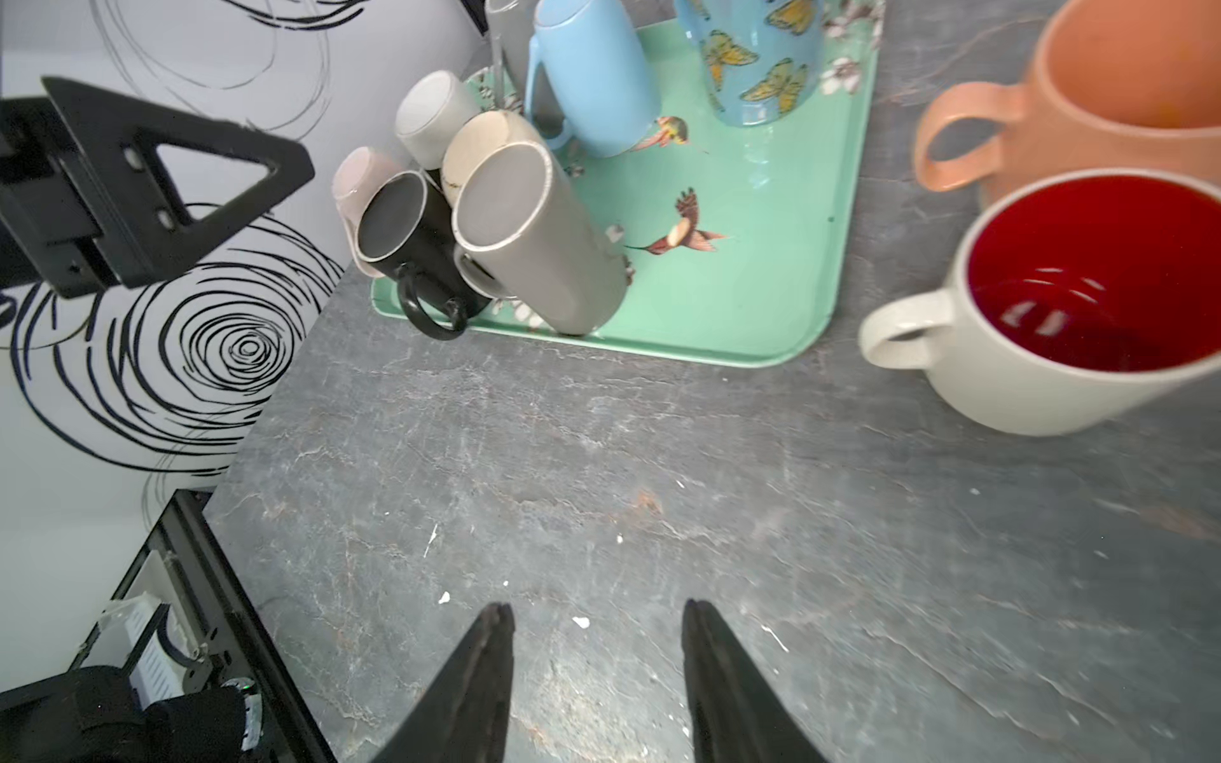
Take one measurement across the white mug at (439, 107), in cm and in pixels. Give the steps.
Real size ≈ 7.0 cm
Endpoints: (408, 151), (460, 80)
Apparent size = √((460 - 408)² + (151 - 80)²) = 88 px
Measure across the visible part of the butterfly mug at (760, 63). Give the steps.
Real size ≈ 8.5 cm
Endpoints: (702, 63), (821, 63)
Apparent size = 821 - 702 = 119 px
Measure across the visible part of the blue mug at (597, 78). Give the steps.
Real size ≈ 10.7 cm
Endpoints: (526, 78), (654, 78)
Apparent size = 654 - 526 = 128 px
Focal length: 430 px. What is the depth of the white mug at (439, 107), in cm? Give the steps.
Distance from the camera = focal length · real size / apparent size = 430 · 7.0 / 88 = 34.2 cm
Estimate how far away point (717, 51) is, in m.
0.297
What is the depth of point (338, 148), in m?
0.550
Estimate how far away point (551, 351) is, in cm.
35.8
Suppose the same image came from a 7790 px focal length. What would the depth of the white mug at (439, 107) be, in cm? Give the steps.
Distance from the camera = focal length · real size / apparent size = 7790 · 7.0 / 88 = 619.7 cm
